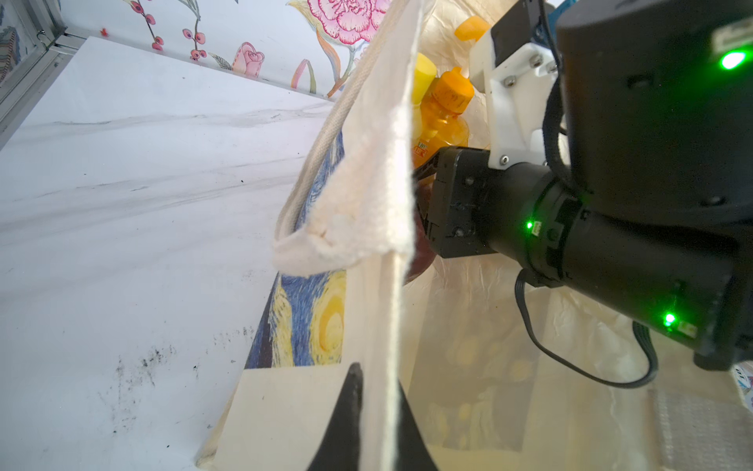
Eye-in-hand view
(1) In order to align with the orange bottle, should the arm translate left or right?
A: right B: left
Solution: A
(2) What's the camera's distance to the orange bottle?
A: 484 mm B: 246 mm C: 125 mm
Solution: B
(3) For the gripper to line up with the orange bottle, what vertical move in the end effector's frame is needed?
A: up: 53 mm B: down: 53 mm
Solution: A
